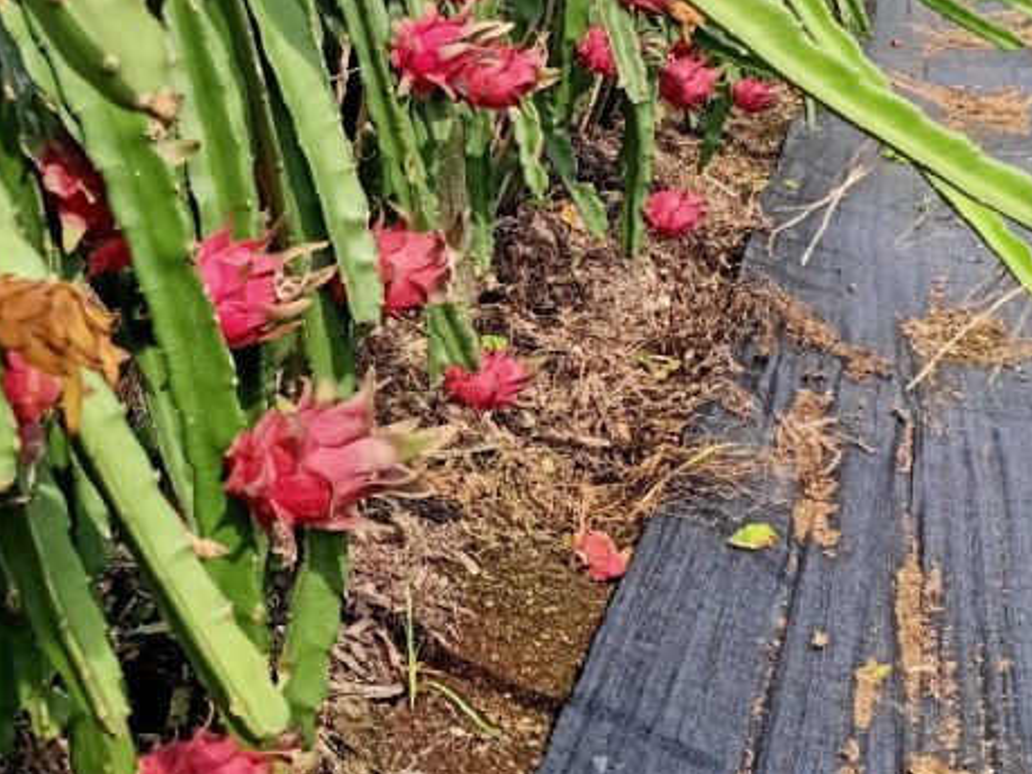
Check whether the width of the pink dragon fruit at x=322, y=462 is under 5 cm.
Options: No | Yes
No
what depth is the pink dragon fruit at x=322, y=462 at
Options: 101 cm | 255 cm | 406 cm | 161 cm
101 cm
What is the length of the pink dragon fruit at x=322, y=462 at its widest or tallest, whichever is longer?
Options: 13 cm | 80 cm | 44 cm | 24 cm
13 cm
